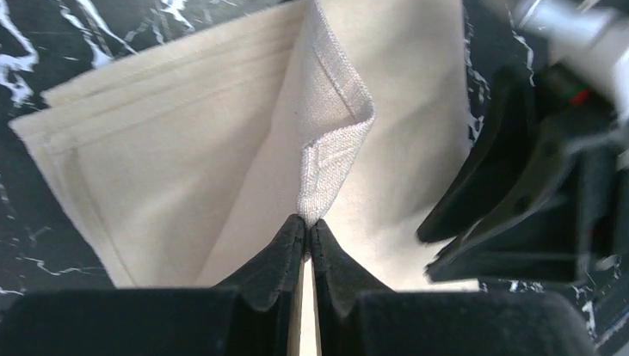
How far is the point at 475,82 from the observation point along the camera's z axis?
26.7 centimetres

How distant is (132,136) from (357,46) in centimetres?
13.9

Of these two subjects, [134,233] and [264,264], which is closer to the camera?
[264,264]

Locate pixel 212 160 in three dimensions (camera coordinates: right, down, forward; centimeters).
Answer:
(-5.9, -1.0, 21.6)

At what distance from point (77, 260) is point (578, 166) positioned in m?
0.253

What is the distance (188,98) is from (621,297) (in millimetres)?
526

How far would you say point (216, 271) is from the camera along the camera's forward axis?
235 millimetres

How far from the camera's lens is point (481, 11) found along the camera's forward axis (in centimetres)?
25.1

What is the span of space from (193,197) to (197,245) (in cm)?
3.2

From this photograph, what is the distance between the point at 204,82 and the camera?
203 mm

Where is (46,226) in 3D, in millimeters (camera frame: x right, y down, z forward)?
(-144, 26, 197)

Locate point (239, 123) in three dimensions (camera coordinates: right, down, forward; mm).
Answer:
(-43, -32, 215)

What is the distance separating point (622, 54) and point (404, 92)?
122mm

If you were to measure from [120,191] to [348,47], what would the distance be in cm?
15.5

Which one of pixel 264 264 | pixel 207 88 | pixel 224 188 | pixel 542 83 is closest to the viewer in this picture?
pixel 264 264

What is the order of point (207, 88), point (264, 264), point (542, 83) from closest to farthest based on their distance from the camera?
point (264, 264), point (542, 83), point (207, 88)

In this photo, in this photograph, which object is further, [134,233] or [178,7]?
[134,233]

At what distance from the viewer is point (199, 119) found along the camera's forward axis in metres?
0.207

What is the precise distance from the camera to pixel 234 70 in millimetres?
206

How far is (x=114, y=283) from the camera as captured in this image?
0.217 meters

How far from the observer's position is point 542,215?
0.594ft

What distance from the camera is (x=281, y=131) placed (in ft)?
0.703
